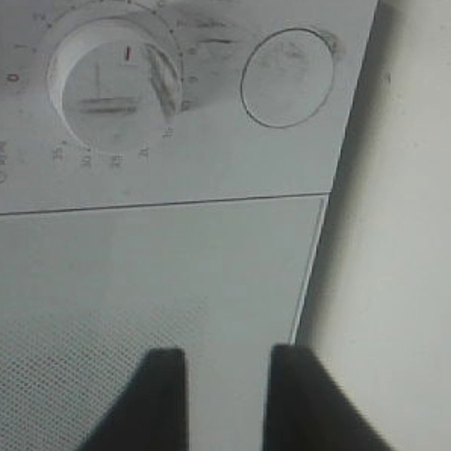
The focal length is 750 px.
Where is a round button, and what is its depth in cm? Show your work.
Location: (288, 76)
Opposite edges: (288, 31), (288, 126)
Span in the image = 126 - 31 = 95 px
Real span ~ 3.3 cm
Distance = focal length * real span / span in the image = 750 * 3.3 / 95 = 26.1 cm
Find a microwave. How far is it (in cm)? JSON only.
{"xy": [46, 106], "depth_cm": 22.6}
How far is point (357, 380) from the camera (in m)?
0.307
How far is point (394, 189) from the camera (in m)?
0.279
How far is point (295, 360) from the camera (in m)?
0.110
